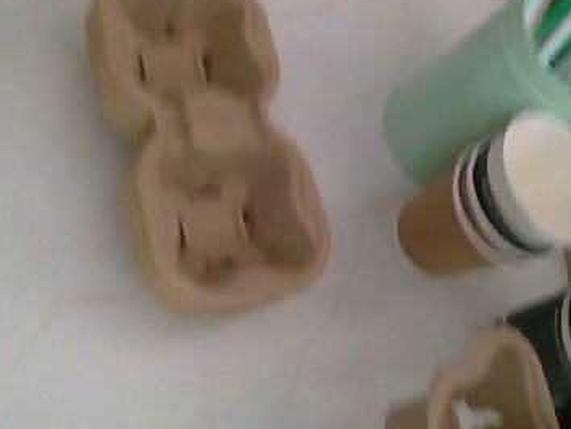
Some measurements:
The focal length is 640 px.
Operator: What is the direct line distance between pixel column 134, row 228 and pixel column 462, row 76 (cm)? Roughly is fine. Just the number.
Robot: 25
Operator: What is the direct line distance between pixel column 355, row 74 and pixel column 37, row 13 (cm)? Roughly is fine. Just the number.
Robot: 25
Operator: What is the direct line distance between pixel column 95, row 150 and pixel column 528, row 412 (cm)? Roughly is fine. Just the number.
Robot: 29
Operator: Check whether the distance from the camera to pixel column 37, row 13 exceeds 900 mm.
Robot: No
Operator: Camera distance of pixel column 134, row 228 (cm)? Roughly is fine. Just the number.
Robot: 34
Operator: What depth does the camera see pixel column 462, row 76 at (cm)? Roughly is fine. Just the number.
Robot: 44
